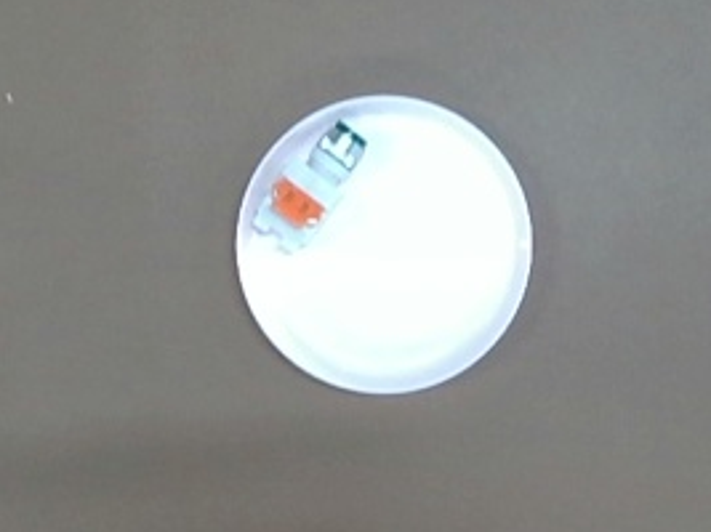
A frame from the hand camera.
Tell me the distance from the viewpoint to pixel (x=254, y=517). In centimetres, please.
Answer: Approximately 67.1 cm.
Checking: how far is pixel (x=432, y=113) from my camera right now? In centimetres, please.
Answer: Approximately 65.1 cm.
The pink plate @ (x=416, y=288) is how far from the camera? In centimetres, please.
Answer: Approximately 66.1 cm.
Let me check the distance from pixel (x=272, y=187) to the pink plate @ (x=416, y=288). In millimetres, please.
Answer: Approximately 111 mm.
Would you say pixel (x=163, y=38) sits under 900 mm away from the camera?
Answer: Yes.
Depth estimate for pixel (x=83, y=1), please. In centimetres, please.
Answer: Approximately 67.7 cm.
